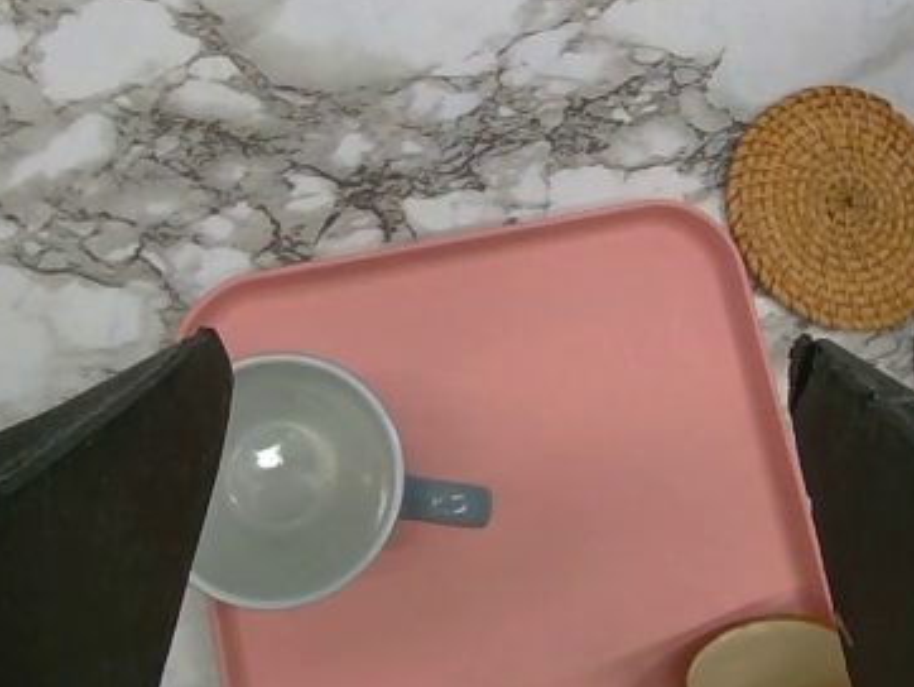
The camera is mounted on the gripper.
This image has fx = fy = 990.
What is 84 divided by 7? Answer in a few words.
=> It's 12.
Exercise: find the lateral displacement from the fingertips to the grey cup seen at <296, 483>.
=> Left 7.2 centimeters
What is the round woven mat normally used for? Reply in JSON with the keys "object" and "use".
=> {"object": "round woven mat", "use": "protecting a table from hot or wet dishes and cups"}
Hey, is the pink tray seen at <544, 458> within 10 centimeters of your fingertips right now? Yes or no?
=> No
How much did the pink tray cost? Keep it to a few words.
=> Can't tell from the photo.
How far does the grey cup seen at <296, 483> lie from the point of view of this shot?
=> Approximately 30.6 centimeters
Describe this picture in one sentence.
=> A grey mug and a partly visible tan, round-edged object are at a pink tray on a marble-patterned surface, with a round woven mat nearby and dark gripper fingers at the sides.
